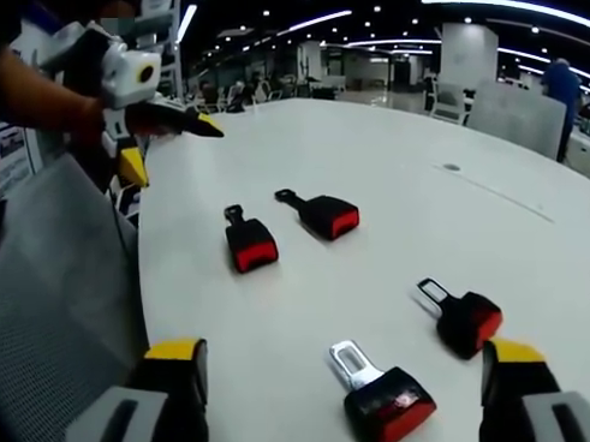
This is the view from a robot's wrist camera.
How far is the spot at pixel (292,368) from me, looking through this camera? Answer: 16.9 centimeters.
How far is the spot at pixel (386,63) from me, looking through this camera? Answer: 471.7 centimeters.
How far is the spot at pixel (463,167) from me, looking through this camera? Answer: 46.5 centimeters.
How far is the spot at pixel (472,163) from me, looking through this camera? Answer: 48.4 centimeters.
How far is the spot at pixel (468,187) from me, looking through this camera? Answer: 38.6 centimeters.
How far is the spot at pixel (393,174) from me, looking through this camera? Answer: 44.8 centimeters.
